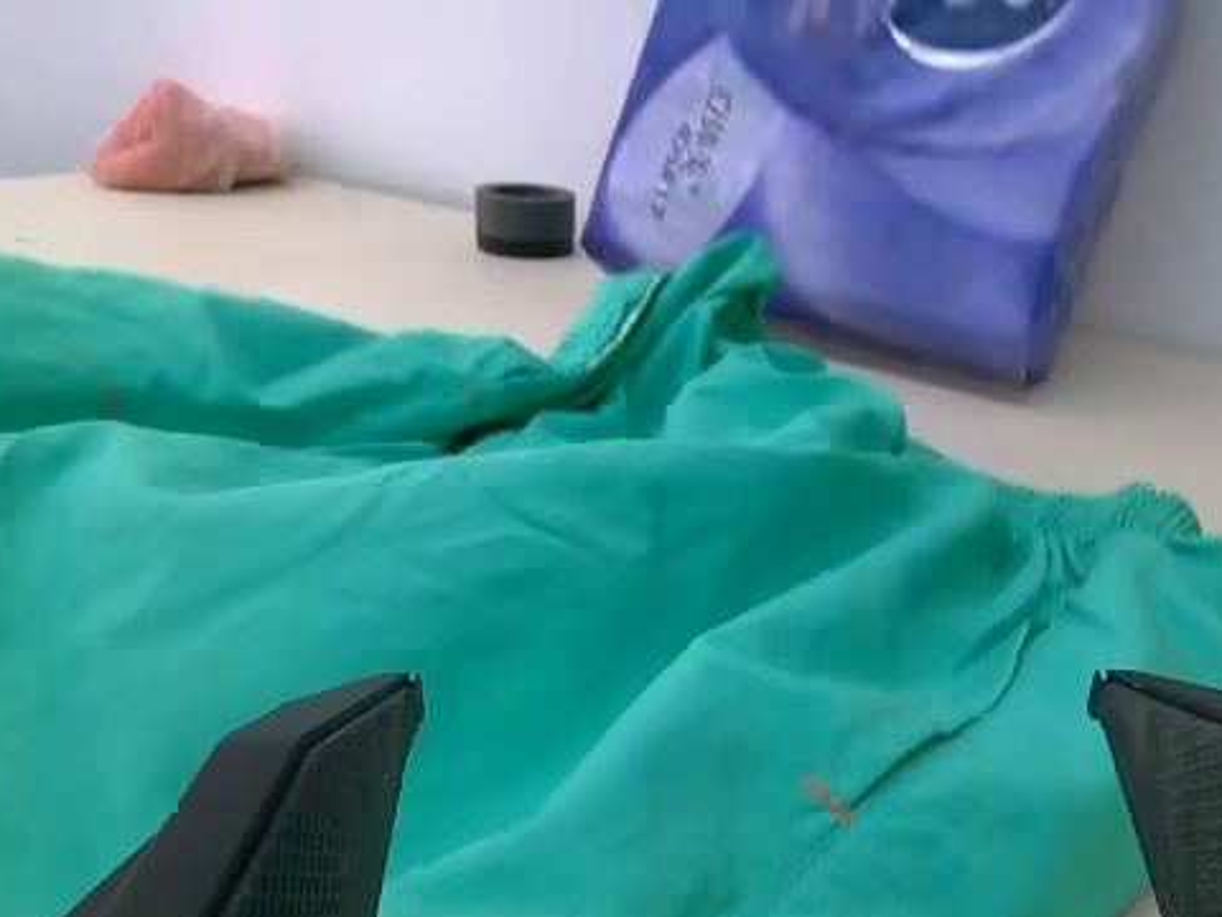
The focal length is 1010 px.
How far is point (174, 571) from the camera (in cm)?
20.9
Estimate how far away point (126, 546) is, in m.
0.22
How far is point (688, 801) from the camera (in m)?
0.16
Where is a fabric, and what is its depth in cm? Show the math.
Location: (176, 143)
Edges: (108, 135), (278, 135)
Apparent span = 278 - 108 = 170 px
Actual span ~ 11.6 cm
Distance = focal length * actual span / apparent span = 1010 * 11.6 / 170 = 68.9 cm
